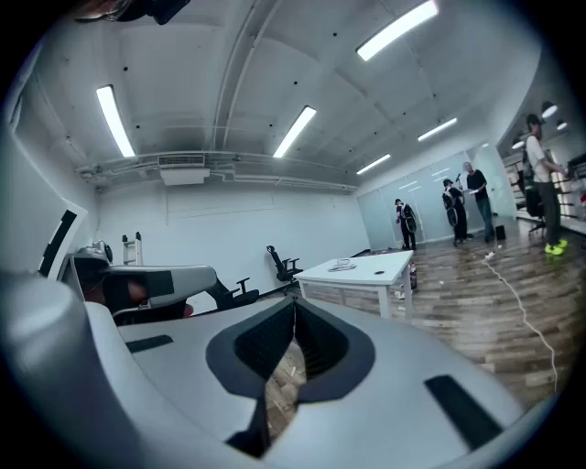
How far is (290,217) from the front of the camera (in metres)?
3.874

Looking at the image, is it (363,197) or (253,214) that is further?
(363,197)

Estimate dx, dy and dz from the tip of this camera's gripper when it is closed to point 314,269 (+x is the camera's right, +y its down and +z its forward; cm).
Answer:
(19.9, 31.7, 121.7)

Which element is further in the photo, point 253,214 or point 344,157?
point 344,157

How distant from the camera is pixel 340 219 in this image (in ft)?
15.979

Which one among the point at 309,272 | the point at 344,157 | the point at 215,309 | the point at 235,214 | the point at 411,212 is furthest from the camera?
the point at 344,157

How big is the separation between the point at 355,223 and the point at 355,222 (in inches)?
3.38

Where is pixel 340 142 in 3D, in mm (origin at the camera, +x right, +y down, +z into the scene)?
(1388, -2764, 3706)

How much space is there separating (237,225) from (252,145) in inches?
79.91

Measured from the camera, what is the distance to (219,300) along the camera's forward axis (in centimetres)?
159.7

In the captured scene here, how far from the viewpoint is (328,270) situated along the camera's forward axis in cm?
109.3

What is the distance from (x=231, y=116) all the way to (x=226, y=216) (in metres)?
2.066

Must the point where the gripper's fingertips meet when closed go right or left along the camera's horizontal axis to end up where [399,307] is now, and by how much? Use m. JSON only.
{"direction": "right", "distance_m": 1.252}

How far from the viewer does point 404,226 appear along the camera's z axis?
3743 mm

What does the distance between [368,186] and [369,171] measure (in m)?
0.586

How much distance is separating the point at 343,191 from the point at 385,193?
5.443 feet

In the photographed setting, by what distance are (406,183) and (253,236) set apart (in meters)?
5.081

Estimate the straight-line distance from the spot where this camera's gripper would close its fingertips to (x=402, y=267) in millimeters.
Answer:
865

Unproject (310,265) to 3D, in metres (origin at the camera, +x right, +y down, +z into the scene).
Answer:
(0.446, 0.929, 3.810)

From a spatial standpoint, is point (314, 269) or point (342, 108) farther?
point (342, 108)

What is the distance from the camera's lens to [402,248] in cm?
392.3

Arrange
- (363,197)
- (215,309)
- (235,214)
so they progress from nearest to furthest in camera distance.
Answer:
(215,309), (235,214), (363,197)

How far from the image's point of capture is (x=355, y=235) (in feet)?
16.669

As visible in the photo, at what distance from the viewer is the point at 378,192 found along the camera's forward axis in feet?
15.275

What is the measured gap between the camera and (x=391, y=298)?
5.104 feet

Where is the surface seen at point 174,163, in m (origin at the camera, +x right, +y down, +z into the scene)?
(-2.204, -1.257, 1.893)

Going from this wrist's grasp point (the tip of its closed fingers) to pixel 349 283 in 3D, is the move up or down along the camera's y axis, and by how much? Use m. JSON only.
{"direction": "down", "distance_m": 0.262}
